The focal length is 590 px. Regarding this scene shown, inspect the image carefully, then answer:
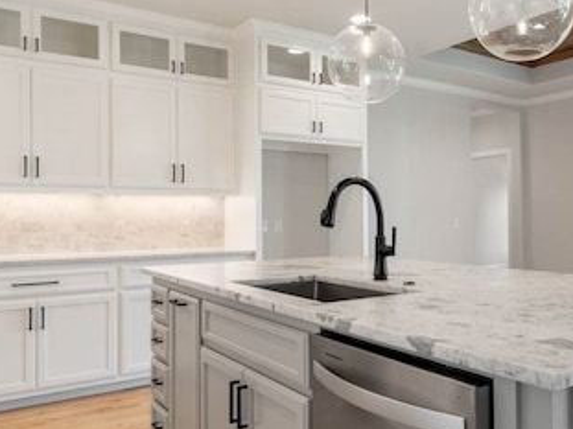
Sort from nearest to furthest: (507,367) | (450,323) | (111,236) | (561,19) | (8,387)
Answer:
1. (507,367)
2. (450,323)
3. (561,19)
4. (8,387)
5. (111,236)

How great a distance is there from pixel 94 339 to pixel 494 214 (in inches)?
247

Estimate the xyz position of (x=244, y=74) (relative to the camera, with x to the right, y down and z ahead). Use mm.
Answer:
(-297, -1091, 4704)

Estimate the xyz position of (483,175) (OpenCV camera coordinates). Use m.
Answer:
(3.01, -0.59, 8.52)

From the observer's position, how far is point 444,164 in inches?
245

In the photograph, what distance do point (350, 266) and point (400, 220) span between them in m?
3.34

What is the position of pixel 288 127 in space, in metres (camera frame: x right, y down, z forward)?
(0.04, -0.68, 4.67)

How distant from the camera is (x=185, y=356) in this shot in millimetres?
2486

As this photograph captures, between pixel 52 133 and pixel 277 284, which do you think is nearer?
pixel 277 284

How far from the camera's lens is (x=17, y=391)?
12.8 feet

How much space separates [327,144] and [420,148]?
5.08ft

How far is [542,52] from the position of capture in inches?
77.3

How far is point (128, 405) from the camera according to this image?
3.88m

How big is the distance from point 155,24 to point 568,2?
3369 millimetres

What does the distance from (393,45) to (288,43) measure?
2.15m

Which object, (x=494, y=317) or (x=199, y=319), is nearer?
(x=494, y=317)

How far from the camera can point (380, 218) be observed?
2.17m

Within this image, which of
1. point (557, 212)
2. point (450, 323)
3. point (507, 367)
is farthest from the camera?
point (557, 212)

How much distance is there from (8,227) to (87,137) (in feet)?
2.67

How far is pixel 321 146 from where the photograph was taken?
16.8ft

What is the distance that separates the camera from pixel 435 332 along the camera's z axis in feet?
3.85

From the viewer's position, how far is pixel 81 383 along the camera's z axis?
13.3 feet

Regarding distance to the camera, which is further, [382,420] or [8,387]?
[8,387]
